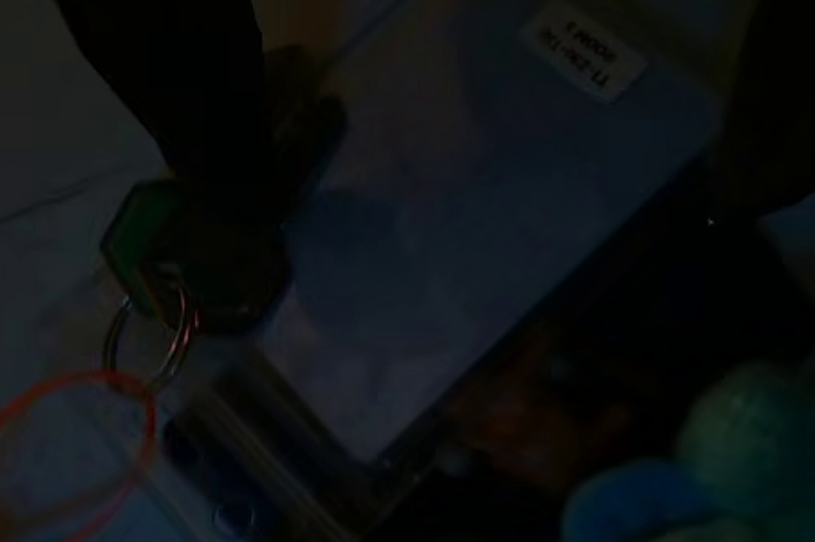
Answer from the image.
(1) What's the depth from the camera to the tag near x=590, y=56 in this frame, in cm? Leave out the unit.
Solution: 11.2
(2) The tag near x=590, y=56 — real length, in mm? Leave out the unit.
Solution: 19
